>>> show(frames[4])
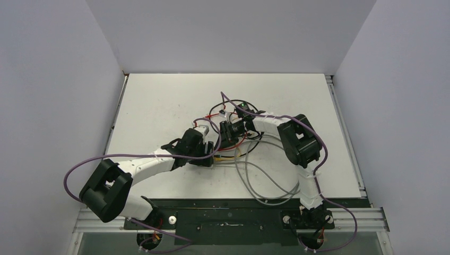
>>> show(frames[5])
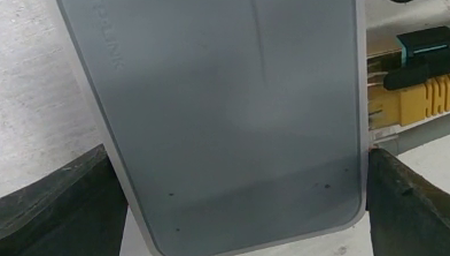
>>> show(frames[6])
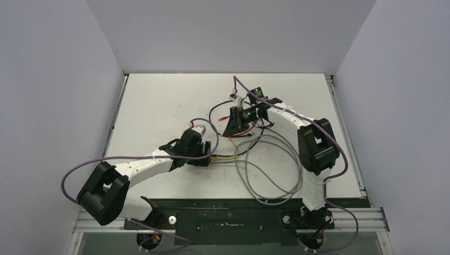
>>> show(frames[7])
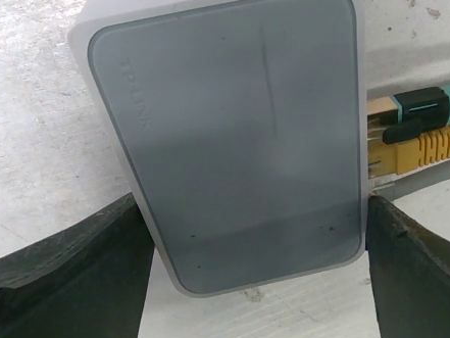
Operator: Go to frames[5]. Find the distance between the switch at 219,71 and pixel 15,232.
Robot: About 5.6 cm.
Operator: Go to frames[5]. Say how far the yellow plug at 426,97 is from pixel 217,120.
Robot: About 6.2 cm.
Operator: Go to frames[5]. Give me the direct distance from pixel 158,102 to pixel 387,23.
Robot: About 9.0 cm.
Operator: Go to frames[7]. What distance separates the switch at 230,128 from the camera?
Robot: About 11.8 cm.
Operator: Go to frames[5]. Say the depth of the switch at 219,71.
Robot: About 11.9 cm.
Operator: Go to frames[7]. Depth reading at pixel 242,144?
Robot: About 12.1 cm.
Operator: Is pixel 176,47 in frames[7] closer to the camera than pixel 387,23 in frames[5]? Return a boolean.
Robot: True
